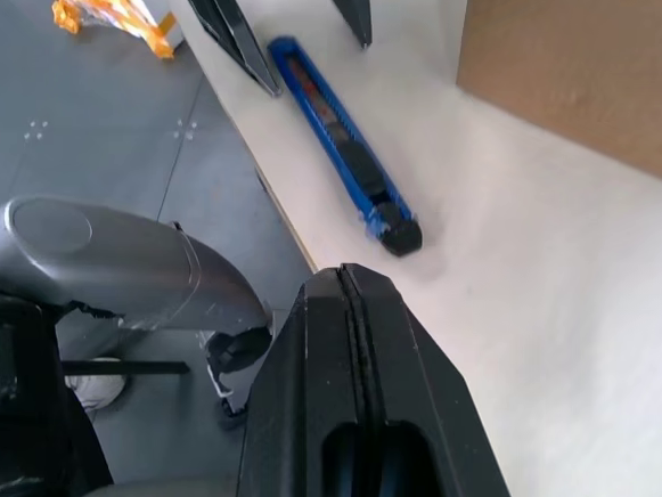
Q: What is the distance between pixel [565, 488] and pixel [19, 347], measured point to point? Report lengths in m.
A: ~0.301 metres
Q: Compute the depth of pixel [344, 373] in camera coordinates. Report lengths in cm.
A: Pixel [344, 373] sits about 6.3 centimetres away.
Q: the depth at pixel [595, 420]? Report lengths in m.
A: 0.141 metres or so.
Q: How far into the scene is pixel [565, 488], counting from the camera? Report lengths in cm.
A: 13.5 centimetres from the camera.
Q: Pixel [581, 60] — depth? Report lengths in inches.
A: 6.1 inches, roughly.
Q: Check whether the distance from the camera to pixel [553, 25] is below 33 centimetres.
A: Yes
